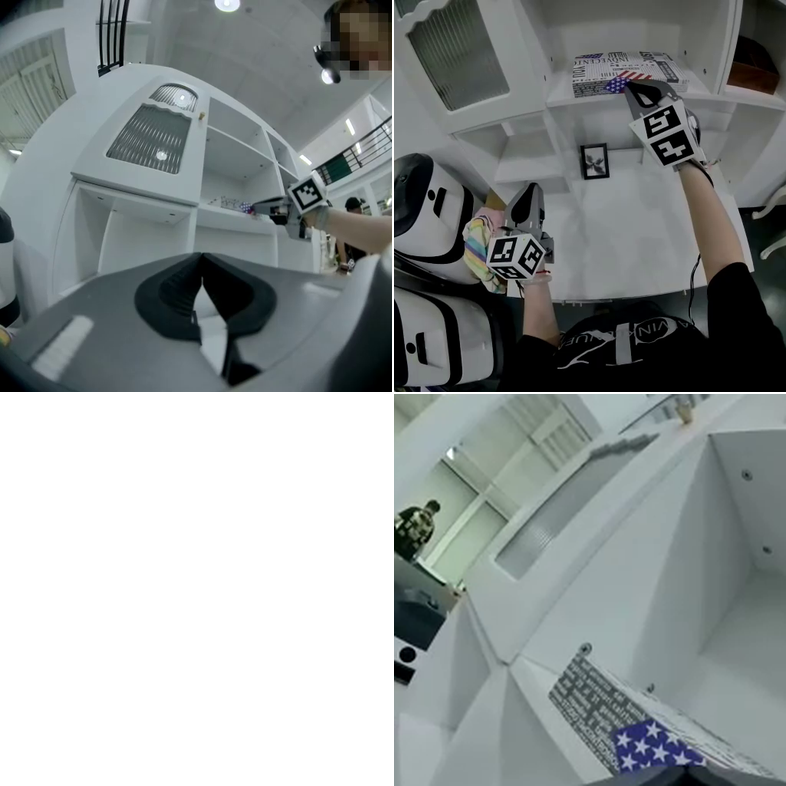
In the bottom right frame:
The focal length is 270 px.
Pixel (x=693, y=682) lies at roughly 345 mm from the camera.
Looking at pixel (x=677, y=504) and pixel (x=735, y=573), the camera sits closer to pixel (x=677, y=504).
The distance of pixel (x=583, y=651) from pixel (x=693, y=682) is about 186 mm.
